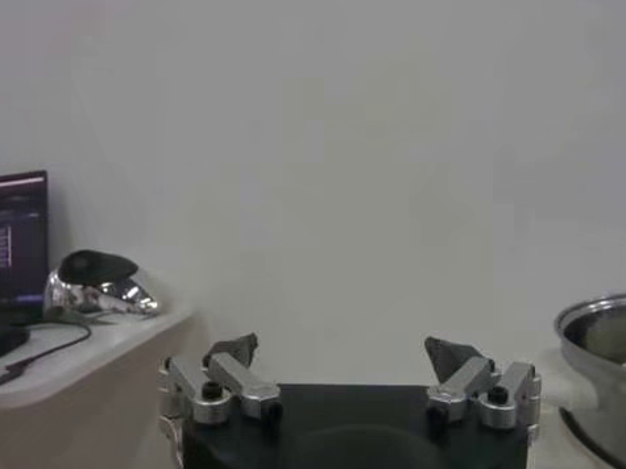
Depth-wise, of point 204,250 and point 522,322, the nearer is point 522,322.
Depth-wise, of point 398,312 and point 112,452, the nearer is point 398,312.
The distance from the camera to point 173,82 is 30.9 in.
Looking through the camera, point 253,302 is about 29.7 in away.
